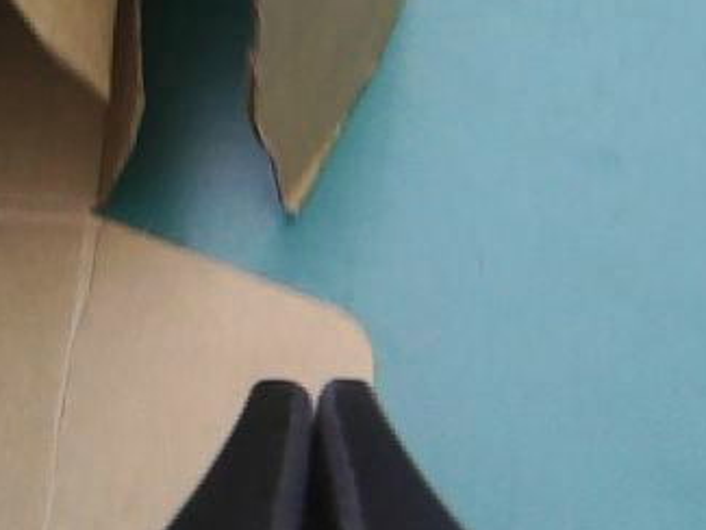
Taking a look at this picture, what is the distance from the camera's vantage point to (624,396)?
1.182ft

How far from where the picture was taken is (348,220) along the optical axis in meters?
0.37

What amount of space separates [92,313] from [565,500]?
0.533ft

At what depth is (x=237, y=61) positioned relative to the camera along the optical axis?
0.38 meters

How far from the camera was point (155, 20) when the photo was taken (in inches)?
14.84

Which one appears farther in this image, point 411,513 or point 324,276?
point 324,276

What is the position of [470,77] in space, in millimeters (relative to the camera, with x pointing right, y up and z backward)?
(42, 67, -383)

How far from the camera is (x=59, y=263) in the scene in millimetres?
353

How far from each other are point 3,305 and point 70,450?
52 mm

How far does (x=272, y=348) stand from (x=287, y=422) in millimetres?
247

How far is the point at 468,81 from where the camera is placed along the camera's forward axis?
0.38 meters

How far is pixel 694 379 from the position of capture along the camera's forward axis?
364 mm

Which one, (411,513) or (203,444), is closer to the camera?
(411,513)

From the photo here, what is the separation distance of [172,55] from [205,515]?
304mm

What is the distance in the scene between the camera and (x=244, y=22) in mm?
380

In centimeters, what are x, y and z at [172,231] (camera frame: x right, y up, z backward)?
(-6.1, 1.1, -36.0)

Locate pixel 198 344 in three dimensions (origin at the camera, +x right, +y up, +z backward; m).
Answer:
(-0.050, -0.026, -0.351)

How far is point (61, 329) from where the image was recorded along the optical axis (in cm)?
34.8

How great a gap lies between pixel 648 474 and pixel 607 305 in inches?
2.16

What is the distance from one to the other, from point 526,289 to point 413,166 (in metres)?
0.06
